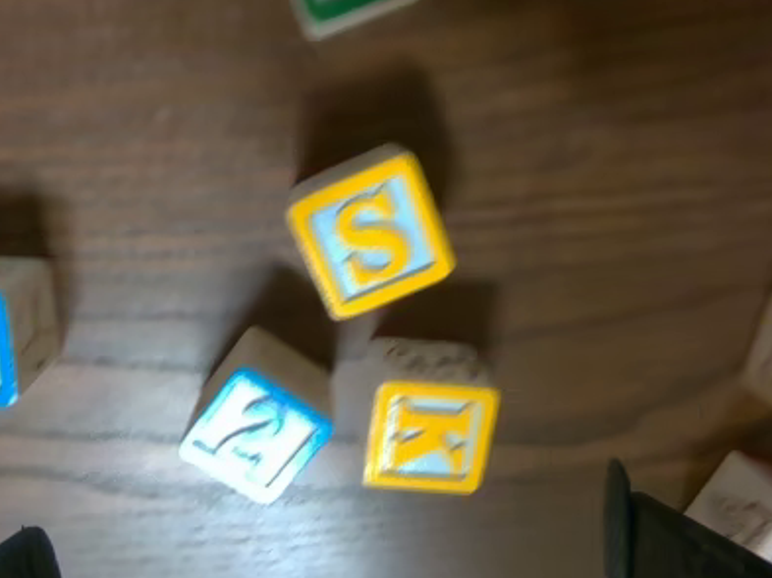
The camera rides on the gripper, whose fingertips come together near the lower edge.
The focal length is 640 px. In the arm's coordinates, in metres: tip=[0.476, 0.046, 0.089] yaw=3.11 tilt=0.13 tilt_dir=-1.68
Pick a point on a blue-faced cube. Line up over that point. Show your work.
Blue-faced cube: at (262, 429)
Spot straight below the gripper: (312, 372)
Error right in the image ≈ -0.013 m
Error up in the image ≈ -0.010 m
Image right, in the arm's axes = (cos(yaw), sin(yaw)) = (cos(3.11), sin(3.11)) = (-1.000, 0.032)
Image up, in the arm's axes = (-sin(yaw), cos(yaw)) = (-0.032, -1.000)
Move = error right × image right + error up × image up = -0.013 × (-1.000, 0.032) + (-0.010) × (-0.032, -1.000) = (0.013, 0.010) m
Goal = tip + move = (0.476, 0.046) + (0.013, 0.010) = (0.489, 0.056) m
Length of the move = √(0.013² + 0.010²) = 0.016 m
Lined up already (within 0.02 m)? 0.016 < 0.02, so yes
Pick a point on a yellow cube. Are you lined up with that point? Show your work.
Yellow cube: at (435, 398)
Spot straight below the gripper: (312, 372)
Error right in the image ≈ 0.030 m
Error up in the image ≈ -0.002 m
Image right, in the arm's axes = (cos(yaw), sin(yaw)) = (cos(3.11), sin(3.11)) = (-1.000, 0.032)
Image up, in the arm's axes = (-sin(yaw), cos(yaw)) = (-0.032, -1.000)
Move = error right × image right + error up × image up = 0.030 × (-1.000, 0.032) + (-0.002) × (-0.032, -1.000) = (-0.030, 0.003) m
Goal = tip + move = (0.476, 0.046) + (-0.030, 0.003) = (0.446, 0.049) m
Length of the move = √((-0.030)² + 0.003²) = 0.030 m
Lined up (within 0.02 m)? 0.030 ≥ 0.02, so no
